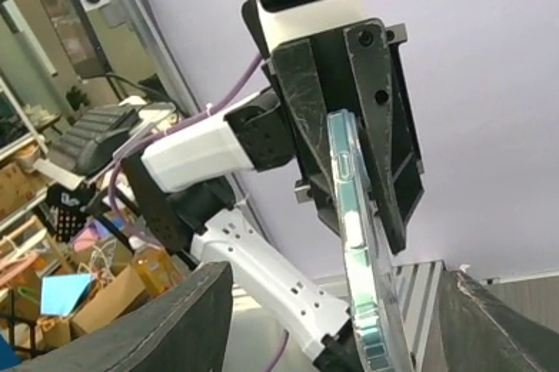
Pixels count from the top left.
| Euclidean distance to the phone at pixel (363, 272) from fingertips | 3.7 cm |
